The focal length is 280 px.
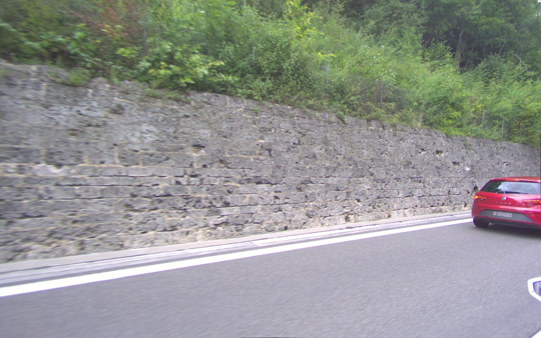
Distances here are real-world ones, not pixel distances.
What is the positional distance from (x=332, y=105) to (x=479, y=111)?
34.7 ft

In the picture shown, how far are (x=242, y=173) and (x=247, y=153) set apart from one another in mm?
482

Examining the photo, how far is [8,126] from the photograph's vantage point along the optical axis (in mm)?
4401

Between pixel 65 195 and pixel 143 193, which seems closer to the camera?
pixel 65 195

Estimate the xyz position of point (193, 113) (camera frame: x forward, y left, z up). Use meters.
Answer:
(6.05, 1.71, 1.21)

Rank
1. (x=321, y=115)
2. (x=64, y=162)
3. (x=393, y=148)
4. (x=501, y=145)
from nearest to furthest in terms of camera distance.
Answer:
(x=64, y=162)
(x=321, y=115)
(x=393, y=148)
(x=501, y=145)

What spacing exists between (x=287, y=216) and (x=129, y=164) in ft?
11.8

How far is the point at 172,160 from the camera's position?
18.5ft

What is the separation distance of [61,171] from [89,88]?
1.58 m

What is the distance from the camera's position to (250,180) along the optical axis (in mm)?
6443

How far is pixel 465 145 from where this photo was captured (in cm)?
1239

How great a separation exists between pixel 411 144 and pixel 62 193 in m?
10.4

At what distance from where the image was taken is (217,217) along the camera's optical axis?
5838 millimetres

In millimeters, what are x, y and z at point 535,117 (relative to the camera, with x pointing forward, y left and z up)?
(16758, -15907, 3111)

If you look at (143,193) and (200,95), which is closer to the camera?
(143,193)

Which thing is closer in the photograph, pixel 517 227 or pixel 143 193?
pixel 143 193

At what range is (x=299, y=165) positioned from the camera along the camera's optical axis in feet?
23.8

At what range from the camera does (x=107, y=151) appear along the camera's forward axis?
5.05m

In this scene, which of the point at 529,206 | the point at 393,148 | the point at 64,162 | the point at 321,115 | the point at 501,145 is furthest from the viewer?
the point at 501,145

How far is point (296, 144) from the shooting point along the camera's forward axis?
7357 mm

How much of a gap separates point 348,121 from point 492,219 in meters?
4.41

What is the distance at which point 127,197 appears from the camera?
16.6ft

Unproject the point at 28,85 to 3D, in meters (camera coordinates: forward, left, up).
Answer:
(4.66, 4.11, 1.38)
